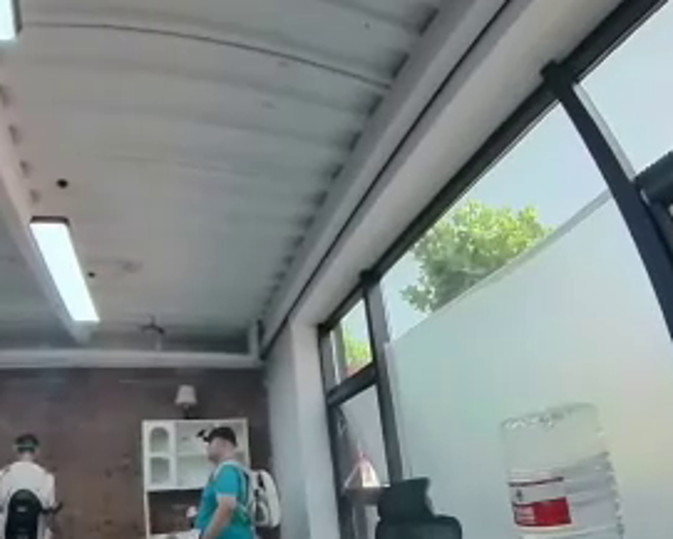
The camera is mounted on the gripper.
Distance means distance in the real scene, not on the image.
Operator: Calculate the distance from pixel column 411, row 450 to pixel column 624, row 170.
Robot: 6.6 feet.
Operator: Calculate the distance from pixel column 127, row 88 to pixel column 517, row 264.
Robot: 7.0 feet.
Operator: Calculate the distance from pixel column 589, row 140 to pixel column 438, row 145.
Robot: 2.7 feet.
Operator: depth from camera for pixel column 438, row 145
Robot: 6.5 feet.
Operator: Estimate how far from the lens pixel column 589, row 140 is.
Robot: 4.2 feet.
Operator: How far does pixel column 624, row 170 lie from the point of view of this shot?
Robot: 3.8 feet.
